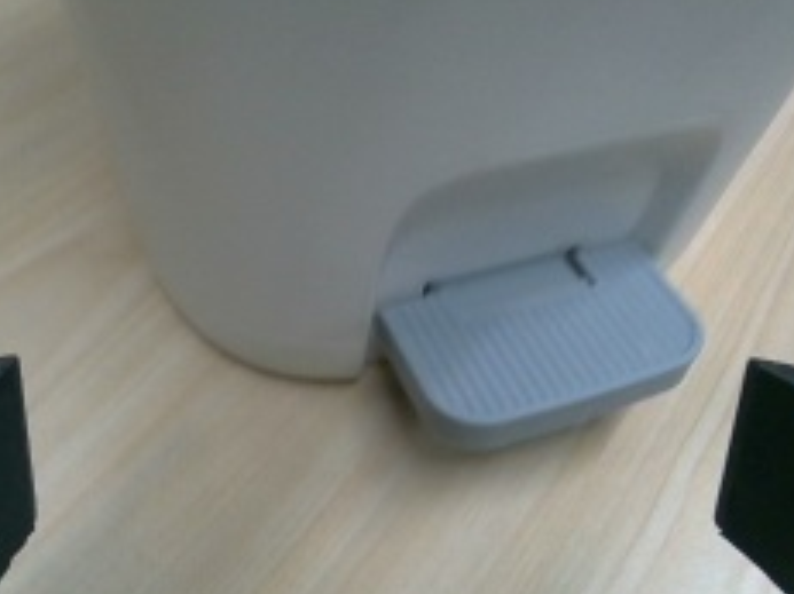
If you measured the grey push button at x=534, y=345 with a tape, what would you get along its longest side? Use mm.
68
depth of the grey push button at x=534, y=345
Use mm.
167
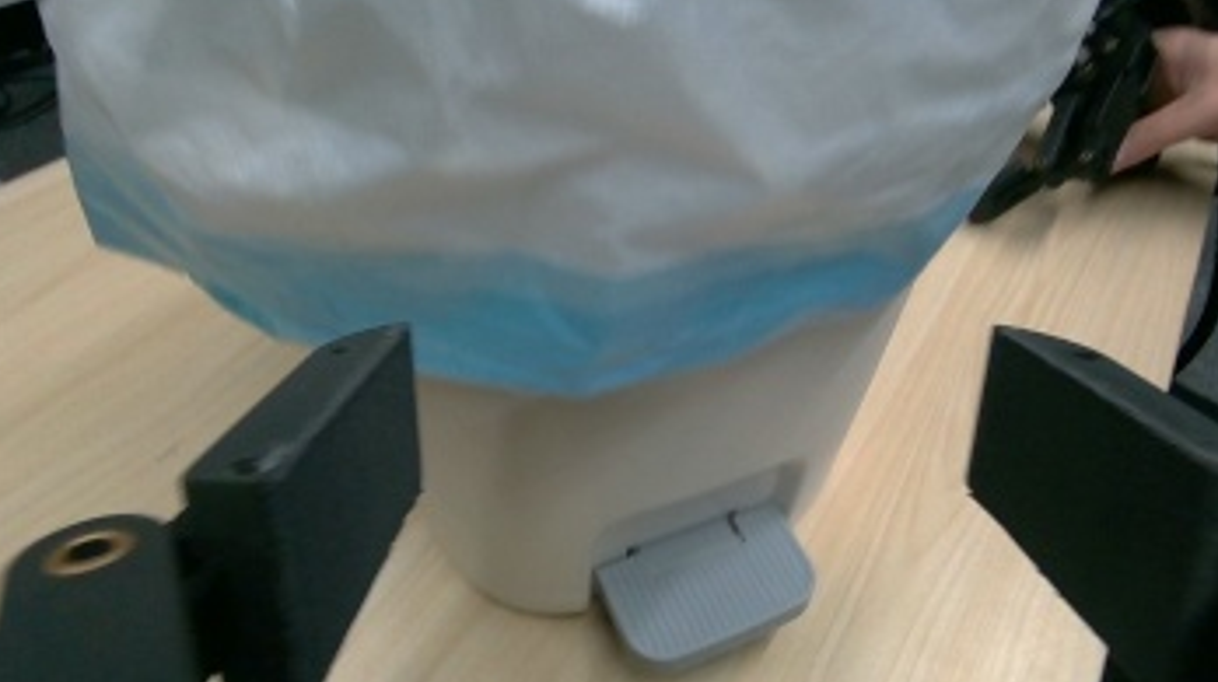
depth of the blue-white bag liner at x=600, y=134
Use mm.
106
